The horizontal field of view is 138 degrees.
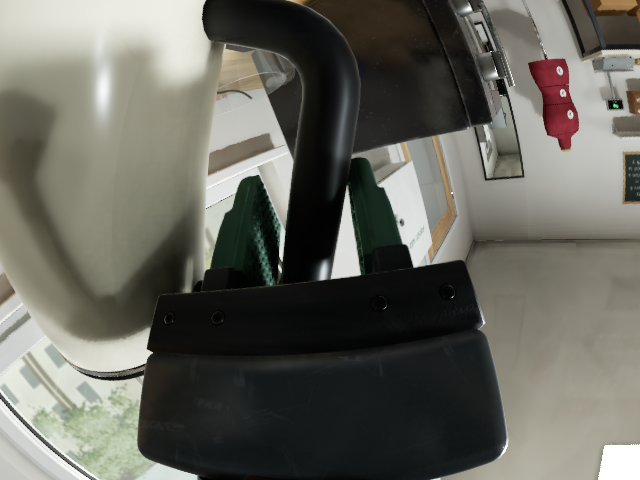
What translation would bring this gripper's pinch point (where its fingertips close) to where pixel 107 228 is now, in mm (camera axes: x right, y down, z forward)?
(-68, 18, -59)

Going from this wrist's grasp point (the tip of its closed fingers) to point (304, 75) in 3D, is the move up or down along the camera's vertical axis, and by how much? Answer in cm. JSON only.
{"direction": "up", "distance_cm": 3.7}

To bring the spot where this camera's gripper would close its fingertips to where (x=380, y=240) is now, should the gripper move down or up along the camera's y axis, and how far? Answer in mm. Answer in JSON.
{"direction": "down", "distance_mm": 22}

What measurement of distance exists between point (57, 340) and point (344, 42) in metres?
0.18

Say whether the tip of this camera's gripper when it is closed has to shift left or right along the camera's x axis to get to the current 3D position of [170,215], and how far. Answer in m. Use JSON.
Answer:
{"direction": "left", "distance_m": 0.055}

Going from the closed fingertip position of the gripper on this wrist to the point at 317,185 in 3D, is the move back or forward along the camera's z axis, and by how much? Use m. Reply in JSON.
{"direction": "back", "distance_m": 0.034}

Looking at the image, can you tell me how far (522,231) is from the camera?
2201 millimetres

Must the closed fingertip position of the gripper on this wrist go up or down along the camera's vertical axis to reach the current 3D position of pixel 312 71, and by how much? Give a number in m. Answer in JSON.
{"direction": "up", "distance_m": 0.037}

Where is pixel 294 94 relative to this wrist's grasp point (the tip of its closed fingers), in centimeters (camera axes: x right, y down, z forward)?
(-3.8, -22.7, 27.5)

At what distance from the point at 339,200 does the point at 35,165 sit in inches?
4.29

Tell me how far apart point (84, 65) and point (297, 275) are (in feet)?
0.36

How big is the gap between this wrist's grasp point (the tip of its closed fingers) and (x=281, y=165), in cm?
74.5

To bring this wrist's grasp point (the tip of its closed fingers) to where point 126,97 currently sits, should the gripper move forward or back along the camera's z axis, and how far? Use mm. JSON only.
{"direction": "back", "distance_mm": 71}

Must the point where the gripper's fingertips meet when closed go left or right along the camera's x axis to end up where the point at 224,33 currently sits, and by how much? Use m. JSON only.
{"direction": "left", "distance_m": 0.030}

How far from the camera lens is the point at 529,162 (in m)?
1.86

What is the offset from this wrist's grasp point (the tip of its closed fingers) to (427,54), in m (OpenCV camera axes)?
(0.135, -0.203, 0.119)

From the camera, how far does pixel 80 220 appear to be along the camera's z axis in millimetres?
62

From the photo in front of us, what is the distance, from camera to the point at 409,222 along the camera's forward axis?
3.712 feet

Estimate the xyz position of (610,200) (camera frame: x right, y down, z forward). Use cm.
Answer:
(270.8, -36.8, 137.5)

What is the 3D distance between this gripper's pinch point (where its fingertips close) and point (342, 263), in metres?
0.92
